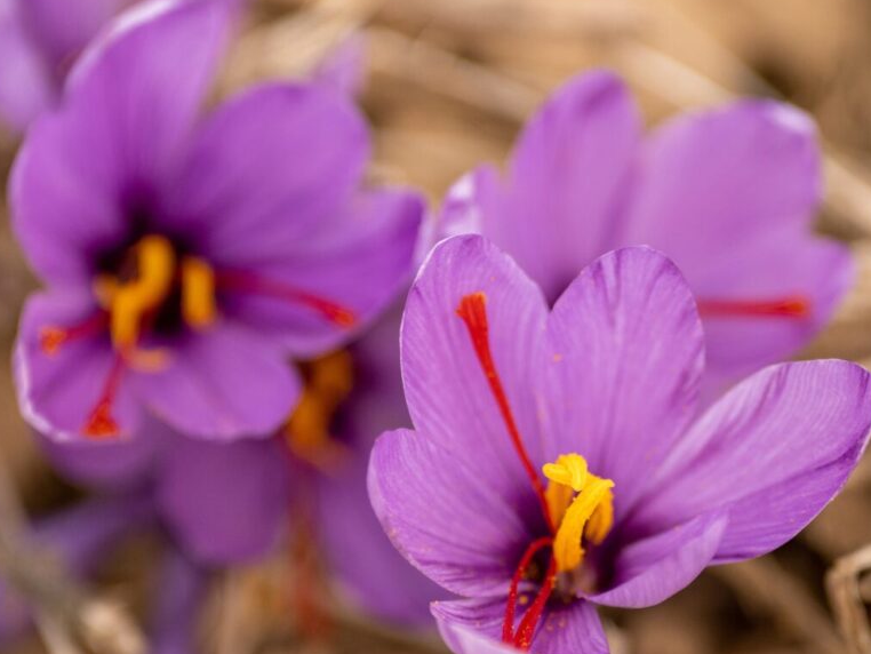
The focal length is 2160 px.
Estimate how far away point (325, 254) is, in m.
0.213
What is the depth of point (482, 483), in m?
0.190
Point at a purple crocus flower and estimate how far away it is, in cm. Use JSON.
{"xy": [590, 452], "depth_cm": 19.3}
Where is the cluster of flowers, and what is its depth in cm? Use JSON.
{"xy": [280, 278], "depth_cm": 21.6}
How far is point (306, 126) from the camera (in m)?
0.210
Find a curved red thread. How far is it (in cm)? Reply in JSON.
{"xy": [490, 377], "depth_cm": 18.8}
